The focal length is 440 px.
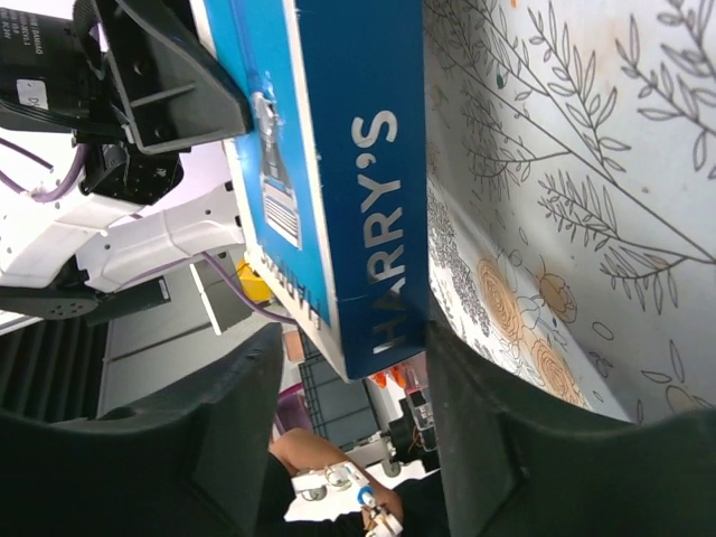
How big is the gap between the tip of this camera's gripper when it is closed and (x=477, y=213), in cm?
7.1

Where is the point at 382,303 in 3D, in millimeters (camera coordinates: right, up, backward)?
(7, -9, -136)

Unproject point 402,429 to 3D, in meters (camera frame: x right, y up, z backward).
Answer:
(0.108, -0.383, -1.079)

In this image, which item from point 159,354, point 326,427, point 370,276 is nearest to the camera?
point 370,276

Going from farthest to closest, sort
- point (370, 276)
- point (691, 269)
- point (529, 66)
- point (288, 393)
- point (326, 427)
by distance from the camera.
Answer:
1. point (288, 393)
2. point (326, 427)
3. point (370, 276)
4. point (529, 66)
5. point (691, 269)

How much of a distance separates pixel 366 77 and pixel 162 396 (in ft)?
0.275

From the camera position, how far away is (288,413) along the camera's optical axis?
99.88 inches

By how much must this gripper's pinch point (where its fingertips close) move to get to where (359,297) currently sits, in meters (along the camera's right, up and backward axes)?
(0.002, 0.012, 0.017)

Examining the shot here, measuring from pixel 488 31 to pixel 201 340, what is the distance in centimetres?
339.3

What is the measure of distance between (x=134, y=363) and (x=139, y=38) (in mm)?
3597

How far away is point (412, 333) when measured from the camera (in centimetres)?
14.6

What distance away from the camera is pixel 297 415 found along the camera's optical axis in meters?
2.520

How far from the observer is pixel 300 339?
268.3cm

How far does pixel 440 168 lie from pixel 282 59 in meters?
0.108

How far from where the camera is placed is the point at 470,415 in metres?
0.085

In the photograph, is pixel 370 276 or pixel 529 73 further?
pixel 370 276

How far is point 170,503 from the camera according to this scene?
0.062 meters

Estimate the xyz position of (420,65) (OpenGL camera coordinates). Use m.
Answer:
(0.015, 0.051, -0.107)

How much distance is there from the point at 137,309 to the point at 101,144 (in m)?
0.817

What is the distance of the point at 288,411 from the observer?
2.541m

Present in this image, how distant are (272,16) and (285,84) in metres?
0.016

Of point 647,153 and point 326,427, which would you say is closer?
point 647,153

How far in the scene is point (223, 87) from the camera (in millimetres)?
166

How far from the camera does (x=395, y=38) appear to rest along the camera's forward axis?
103mm

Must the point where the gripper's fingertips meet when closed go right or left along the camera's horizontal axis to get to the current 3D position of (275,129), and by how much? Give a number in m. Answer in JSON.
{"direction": "left", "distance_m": 0.024}

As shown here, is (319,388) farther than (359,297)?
Yes

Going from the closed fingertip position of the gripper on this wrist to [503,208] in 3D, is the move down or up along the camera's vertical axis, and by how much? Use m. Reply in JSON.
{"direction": "up", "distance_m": 0.041}
